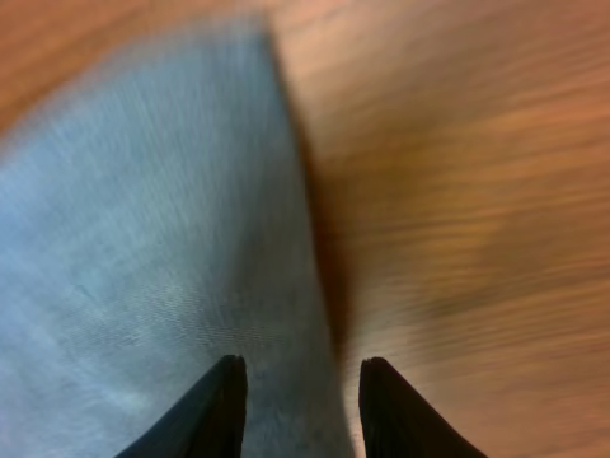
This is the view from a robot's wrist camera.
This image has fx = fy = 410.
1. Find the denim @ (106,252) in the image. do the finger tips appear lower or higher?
Lower
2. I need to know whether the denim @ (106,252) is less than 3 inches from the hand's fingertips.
No
